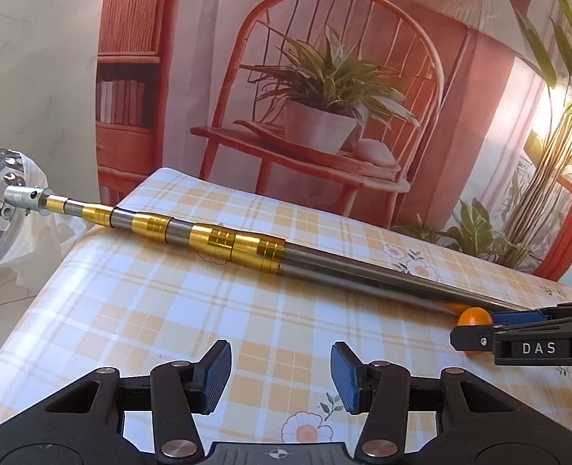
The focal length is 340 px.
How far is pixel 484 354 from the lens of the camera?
0.839 feet

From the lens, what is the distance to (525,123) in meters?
0.540

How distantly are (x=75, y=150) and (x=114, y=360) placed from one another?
917mm

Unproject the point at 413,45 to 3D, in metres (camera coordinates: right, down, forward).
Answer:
(0.231, -0.346, 0.525)

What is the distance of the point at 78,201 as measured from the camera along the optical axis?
0.942ft

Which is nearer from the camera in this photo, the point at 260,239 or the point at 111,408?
the point at 111,408

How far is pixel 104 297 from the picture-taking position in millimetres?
225

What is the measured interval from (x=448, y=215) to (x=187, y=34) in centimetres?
66.2

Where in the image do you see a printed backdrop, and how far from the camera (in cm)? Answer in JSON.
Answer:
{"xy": [330, 97], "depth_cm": 60.7}

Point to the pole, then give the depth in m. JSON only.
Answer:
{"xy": [212, 238], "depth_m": 0.279}

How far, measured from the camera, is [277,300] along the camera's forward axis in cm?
26.3

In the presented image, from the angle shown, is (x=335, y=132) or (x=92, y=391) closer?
(x=92, y=391)

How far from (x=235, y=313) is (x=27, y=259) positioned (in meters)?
0.298

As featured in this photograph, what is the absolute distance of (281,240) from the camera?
0.922 ft

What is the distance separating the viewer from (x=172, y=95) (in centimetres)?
64.5

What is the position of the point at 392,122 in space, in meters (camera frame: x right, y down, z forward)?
(0.205, -0.215, 0.613)

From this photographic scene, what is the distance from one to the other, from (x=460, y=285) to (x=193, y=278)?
0.281 meters

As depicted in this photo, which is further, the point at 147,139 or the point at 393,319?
the point at 147,139

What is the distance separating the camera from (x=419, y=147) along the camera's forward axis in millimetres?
629
